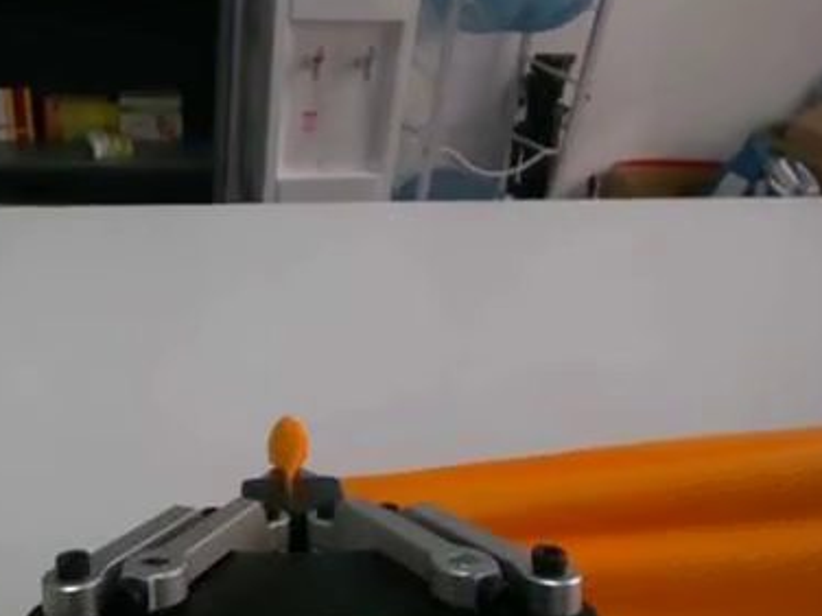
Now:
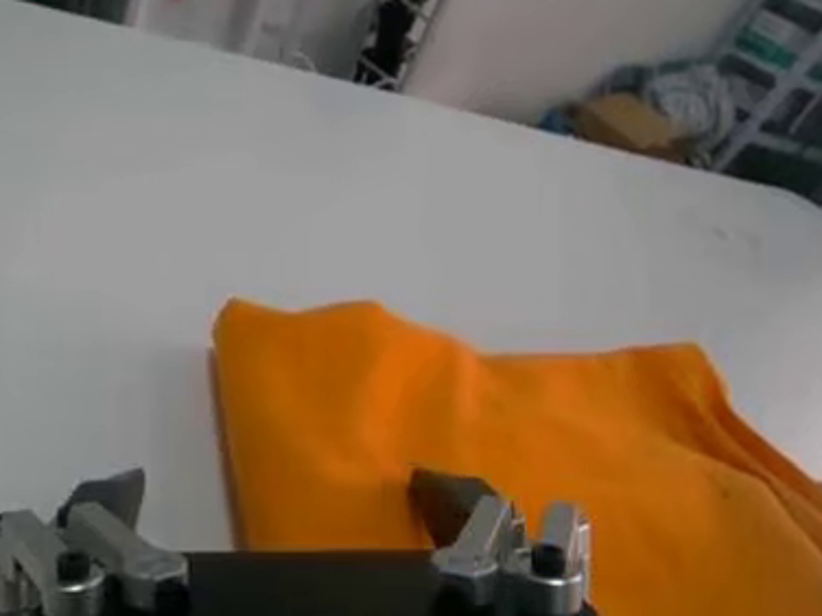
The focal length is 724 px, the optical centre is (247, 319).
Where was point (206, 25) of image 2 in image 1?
[343, 146]
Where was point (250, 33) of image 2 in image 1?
[389, 144]
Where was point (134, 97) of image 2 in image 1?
[229, 279]
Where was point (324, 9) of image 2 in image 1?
[465, 98]
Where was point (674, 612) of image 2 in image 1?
out of view
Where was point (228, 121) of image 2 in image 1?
[325, 282]
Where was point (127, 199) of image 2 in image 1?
[215, 399]
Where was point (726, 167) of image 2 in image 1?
out of view
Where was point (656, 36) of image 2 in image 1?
out of view
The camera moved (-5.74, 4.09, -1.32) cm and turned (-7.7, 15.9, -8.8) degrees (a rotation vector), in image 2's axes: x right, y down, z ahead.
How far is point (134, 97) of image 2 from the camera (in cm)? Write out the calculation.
In image 1: (229, 279)
Lens distortion: small
Corrected for the turn = (229, 279) rotated by (7.7, -15.9, 8.8) degrees = (34, 157)
Parallax in x = 34 - 134 = -100 px
Pixels from centre = 34 - 247 = -213 px
Depth = (focal length × move right - pixels from centre × move ahead) / parallax = (724 × (-5.74) - (-213) × (-1.32)) / (-100) = (-4155.76 - 281.16) / (-100) = -4436.92 / (-100) = 44.4 cm
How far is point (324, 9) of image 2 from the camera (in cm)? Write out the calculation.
In image 1: (465, 98)
Lens distortion: small
Corrected for the turn = (465, 98) rotated by (7.7, -15.9, 8.8) degrees = (302, 22)
Parallax in x = 302 - 324 = -22 px
Pixels from centre = 302 - 247 = 55 px
Depth = (focal length × move right - pixels from centre × move ahead) / parallax = (724 × (-5.74) - 55 × (-1.32)) / (-22) = (-4155.76 - (-72.6)) / (-22) = -4083.16 / (-22) = 185.6 cm
